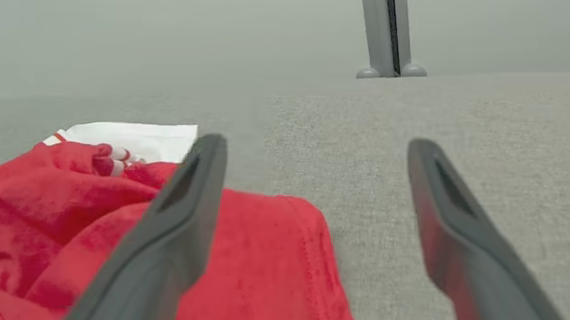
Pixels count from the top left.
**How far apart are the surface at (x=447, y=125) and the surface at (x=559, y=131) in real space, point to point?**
71 mm.

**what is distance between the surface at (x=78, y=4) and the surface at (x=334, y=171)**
692 mm.

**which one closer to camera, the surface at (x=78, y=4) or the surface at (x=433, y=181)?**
The surface at (x=433, y=181).

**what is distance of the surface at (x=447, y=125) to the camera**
319 mm.

